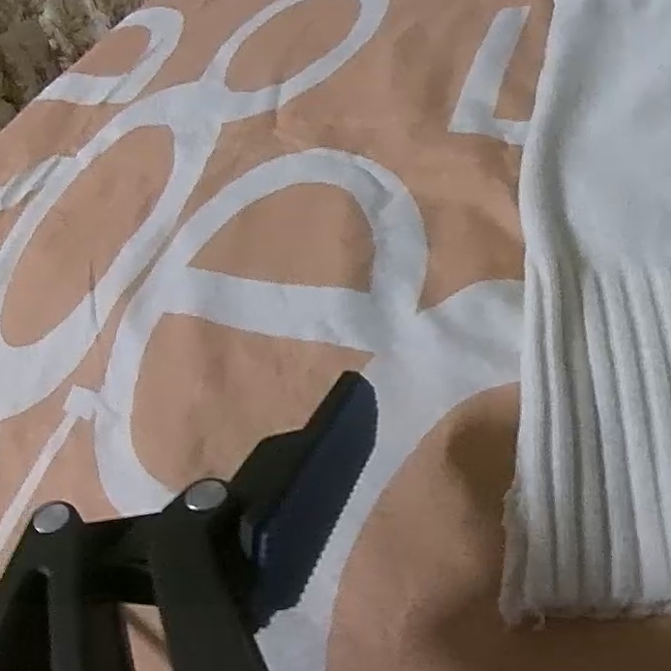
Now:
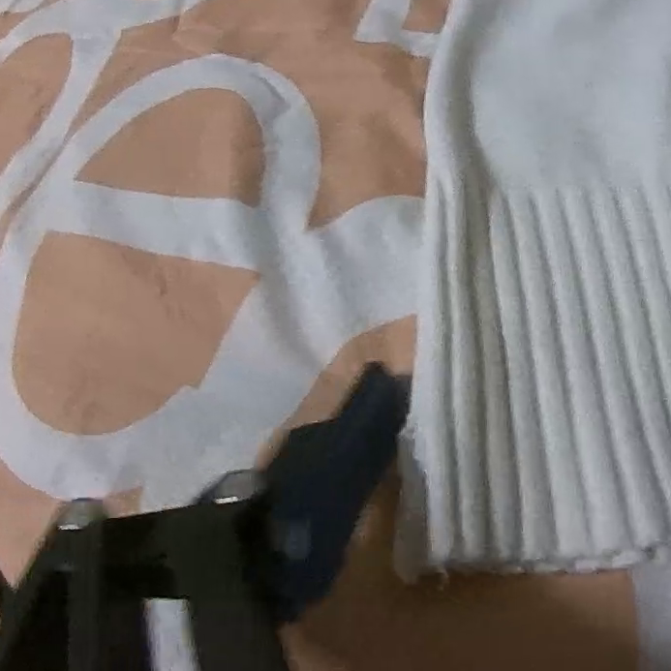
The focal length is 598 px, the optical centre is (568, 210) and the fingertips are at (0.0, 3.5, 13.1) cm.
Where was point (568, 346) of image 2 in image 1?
[655, 411]
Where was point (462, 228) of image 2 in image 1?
[558, 307]
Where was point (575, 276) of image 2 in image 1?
[662, 347]
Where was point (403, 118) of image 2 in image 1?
[501, 207]
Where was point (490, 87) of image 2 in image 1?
[579, 172]
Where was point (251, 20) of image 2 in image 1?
[347, 114]
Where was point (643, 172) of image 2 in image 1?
out of view
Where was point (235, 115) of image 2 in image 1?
[340, 207]
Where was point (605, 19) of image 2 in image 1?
out of view
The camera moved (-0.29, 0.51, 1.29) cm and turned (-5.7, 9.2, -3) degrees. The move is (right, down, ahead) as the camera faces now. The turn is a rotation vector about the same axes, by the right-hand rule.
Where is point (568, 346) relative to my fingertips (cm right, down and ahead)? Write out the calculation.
Same point in image 1: (655, 411)
Lens distortion: too large to triangulate
Depth ≈ 12.6 cm
Right of the camera = (x − centre x) × depth ÷ focal length = (568 − 568) × 12.6 ÷ 598 = 0.0 cm
Down from the camera = (y − centre y) × depth ÷ focal length = (346 − 210) × 12.6 ÷ 598 = 2.9 cm
Offset = (right, down, depth) − fingertips = (0.0, 2.9, 12.6) − (0.0, 3.5, 13.1) = (0.0, -0.6, -0.5) cm
Between the fingers? yes
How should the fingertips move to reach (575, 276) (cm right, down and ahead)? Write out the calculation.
Same point in image 1: (662, 347)
Lens distortion: too large to triangulate
Depth ≈ 13.6 cm
Right of the camera = (x − centre x) × depth ÷ focal length = (575 − 568) × 13.6 ÷ 598 = 0.2 cm
Down from the camera = (y − centre y) × depth ÷ focal length = (276 − 210) × 13.6 ÷ 598 = 1.5 cm
Offset = (right, down, depth) − fingertips = (0.2, 1.5, 13.6) − (0.0, 3.5, 13.1) = (0.2, -2.0, 0.5) cm
Between the fingers? maybe
